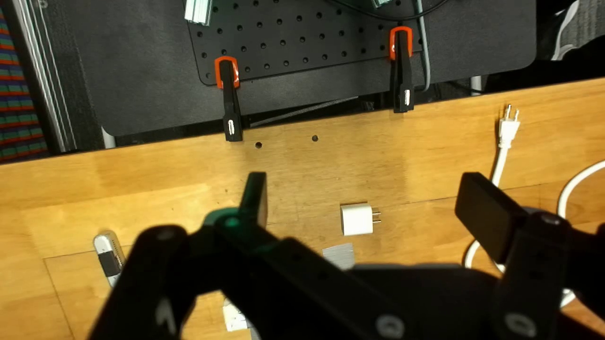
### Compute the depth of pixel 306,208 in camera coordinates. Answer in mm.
approx. 521 millimetres

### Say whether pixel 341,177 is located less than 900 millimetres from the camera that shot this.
yes

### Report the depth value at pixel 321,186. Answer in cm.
approx. 51.5 centimetres

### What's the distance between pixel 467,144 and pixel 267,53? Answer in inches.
approx. 12.5 inches

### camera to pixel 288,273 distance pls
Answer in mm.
approx. 84 millimetres

